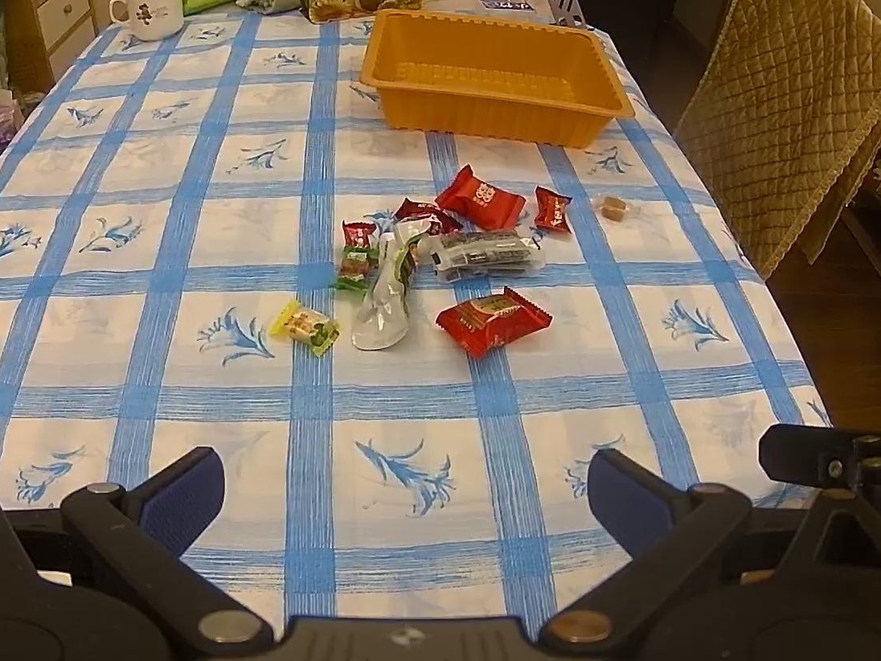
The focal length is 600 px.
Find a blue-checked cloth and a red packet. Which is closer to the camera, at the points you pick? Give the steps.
Blue-checked cloth: at (80, 334), depth ~ 40.6 cm
Red packet: at (469, 197), depth ~ 49.5 cm
Depths: 40.6 < 49.5
Closer to the camera: blue-checked cloth
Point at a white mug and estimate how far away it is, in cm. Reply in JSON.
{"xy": [151, 1], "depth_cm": 70.8}
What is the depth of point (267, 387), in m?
0.389
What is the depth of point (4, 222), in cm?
48.6
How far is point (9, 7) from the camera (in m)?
1.061
